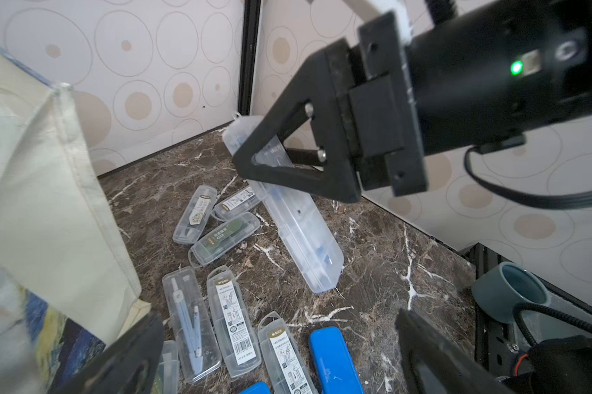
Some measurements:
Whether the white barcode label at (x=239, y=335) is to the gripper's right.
no
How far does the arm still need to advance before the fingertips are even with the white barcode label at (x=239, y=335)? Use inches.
roughly 5 inches
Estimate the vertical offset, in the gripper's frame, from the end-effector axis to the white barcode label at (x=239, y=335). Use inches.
down by 8 inches
